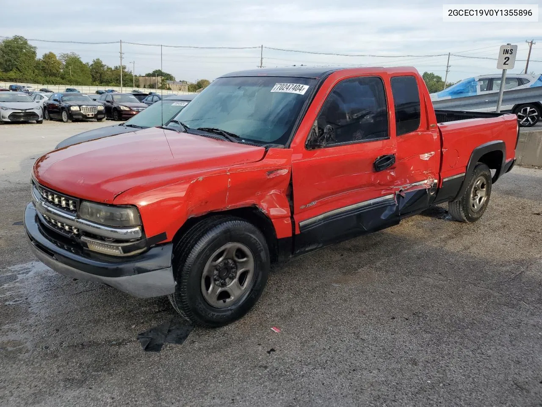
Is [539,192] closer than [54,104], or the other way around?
[539,192]

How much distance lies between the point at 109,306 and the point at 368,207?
2369 mm

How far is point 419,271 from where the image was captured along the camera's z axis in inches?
169

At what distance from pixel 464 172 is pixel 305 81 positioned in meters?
2.60

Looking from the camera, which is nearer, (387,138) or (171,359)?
(171,359)

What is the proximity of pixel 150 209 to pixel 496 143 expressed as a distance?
15.4 feet

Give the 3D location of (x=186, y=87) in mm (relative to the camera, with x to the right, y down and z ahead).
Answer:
(-10462, -14290, 54000)

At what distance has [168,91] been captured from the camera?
55.6 meters

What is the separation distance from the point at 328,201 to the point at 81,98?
2017 cm

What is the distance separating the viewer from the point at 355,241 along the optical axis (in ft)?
16.7

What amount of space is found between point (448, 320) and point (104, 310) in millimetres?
2674

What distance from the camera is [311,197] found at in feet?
11.5

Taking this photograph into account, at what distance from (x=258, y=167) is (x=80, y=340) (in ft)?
5.64

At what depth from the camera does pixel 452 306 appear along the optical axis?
142 inches

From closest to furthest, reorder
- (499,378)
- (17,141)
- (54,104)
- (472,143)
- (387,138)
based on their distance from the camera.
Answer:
(499,378), (387,138), (472,143), (17,141), (54,104)

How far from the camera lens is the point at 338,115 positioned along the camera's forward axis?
3656mm

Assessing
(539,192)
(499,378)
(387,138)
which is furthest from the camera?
(539,192)

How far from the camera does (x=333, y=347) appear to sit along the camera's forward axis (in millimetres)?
2988

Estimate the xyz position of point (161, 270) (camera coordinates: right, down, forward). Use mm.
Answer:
(-679, 418, 2717)

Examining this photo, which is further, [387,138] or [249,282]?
[387,138]

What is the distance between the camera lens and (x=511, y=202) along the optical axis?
23.3 feet

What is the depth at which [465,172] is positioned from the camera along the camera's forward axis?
5.21 metres

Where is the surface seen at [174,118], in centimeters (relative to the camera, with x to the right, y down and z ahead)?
(-94, -83, 427)
